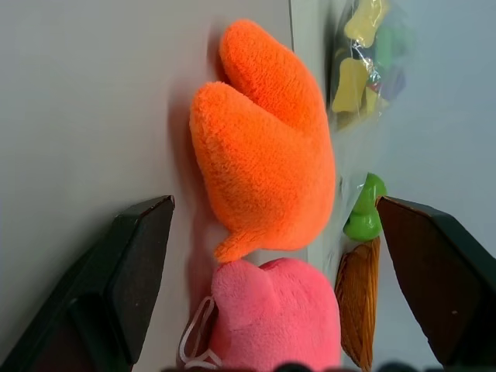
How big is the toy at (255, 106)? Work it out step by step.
Real span ≈ 9.7 cm
Edges: (240, 21), (281, 249)
Apparent span = √((281 - 240)² + (249 - 21)²) = 232 px
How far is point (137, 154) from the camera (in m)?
0.09
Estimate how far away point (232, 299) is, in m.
0.12
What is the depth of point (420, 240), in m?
0.08
